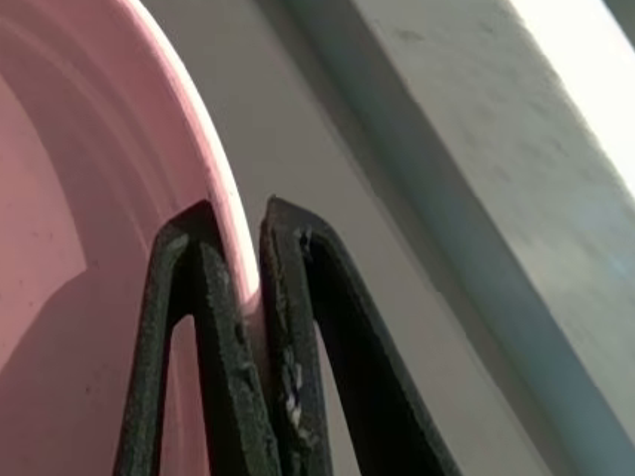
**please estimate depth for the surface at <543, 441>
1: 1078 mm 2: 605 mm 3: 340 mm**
3

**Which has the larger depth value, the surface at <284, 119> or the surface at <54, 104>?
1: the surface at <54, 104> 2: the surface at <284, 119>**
2

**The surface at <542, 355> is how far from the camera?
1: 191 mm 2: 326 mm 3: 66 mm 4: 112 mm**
2

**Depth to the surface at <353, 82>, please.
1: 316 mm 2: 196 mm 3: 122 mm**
1

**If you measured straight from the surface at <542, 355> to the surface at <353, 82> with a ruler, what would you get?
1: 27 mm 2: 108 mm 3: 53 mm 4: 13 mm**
2

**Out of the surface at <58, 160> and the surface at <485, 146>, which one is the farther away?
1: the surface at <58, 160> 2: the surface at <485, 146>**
2

